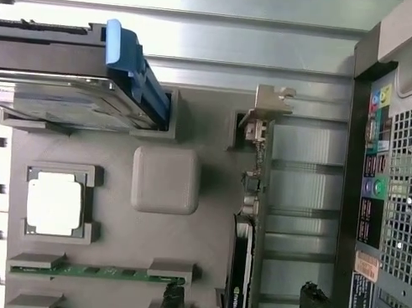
The estimated width of the grey holder at (x=165, y=183) is three centimetres.
In camera coordinates, the gpu at (x=245, y=241) has a depth of twenty-one centimetres.
The vector from the gpu at (x=245, y=241) to the grey holder at (x=165, y=183) has a length of nine centimetres.
From the look of it, the grey holder at (x=165, y=183) is fourteen centimetres from the camera.
